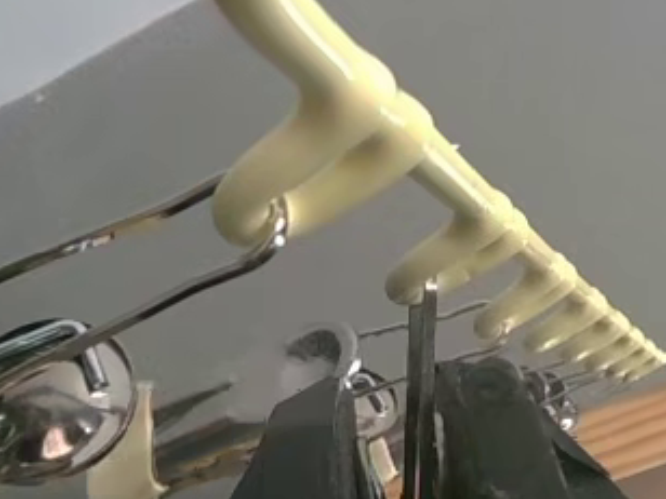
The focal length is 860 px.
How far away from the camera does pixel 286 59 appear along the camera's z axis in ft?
0.288

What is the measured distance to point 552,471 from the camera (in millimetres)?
72

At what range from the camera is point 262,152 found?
0.098 m

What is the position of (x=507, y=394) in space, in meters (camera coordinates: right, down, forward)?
(0.018, 0.015, 0.087)

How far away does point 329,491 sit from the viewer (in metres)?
0.074

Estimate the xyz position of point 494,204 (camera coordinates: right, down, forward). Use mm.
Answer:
(22, -6, 115)

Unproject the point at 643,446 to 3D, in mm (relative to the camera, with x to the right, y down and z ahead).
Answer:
(178, 112, 477)

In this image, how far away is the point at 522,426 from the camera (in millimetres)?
79

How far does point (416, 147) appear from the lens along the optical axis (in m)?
0.098

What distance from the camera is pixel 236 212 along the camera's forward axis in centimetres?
10.3

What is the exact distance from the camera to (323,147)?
9.4 cm

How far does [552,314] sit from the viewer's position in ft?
0.606
